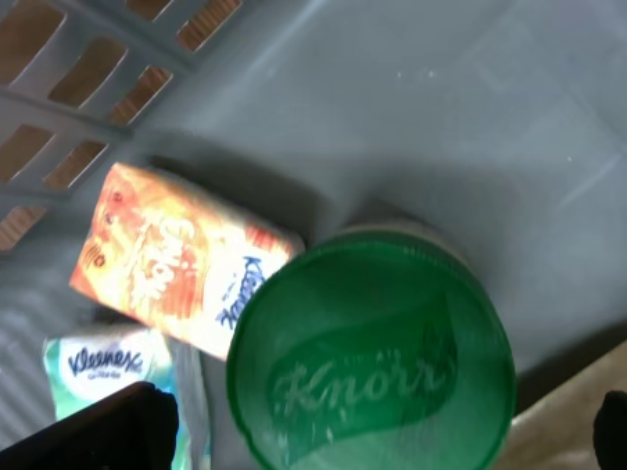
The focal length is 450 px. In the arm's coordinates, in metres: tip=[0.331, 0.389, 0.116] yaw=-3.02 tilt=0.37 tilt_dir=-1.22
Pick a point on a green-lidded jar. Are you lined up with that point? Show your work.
Green-lidded jar: at (371, 365)
Where the gripper would land: (377, 401)
Offset right in the picture ≈ -0.002 m
Offset up in the picture ≈ 0.007 m
Picture right, in the arm's axes = (cos(yaw), sin(yaw)) = (cos(-3.02), sin(-3.02)) = (-0.993, -0.121)
Picture up, in the arm's axes = (-sin(yaw), cos(yaw)) = (0.121, -0.993)
Move = offset right · picture right + offset up · picture up = -0.002 · (-0.993, -0.121) + 0.007 · (0.121, -0.993) = (0.003, -0.007) m
New position = tip + move = (0.331, 0.389) + (0.003, -0.007) = (0.334, 0.382) m
Distance to move = √(0.003² + (-0.007)²) = 0.008 m
Lined up (within 0.02 m)? 0.008 < 0.02, so yes
